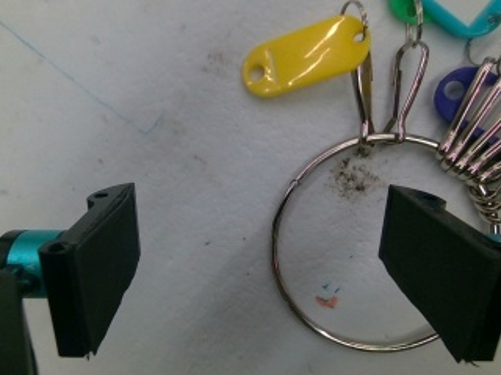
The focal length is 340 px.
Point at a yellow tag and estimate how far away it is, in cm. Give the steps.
Pixel: (315, 53)
Endpoints: (243, 76), (368, 35)
Span in the image = √((368 − 243)² + (76 − 35)²) = 132 px
Physical span ≈ 4.8 cm
Depth = focal length × physical span ÷ span in the image = 340 × 4.8 ÷ 132 = 12.4 cm
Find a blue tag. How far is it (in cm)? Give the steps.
Pixel: (462, 16)
Endpoints: (434, 19), (500, 19)
Span in the image = 500 − 434 = 66 px
Physical span ≈ 2.3 cm
Depth = focal length × physical span ÷ span in the image = 340 × 2.3 ÷ 66 = 11.8 cm
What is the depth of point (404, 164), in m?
0.135
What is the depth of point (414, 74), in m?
0.132
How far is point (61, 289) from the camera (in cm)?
6.4
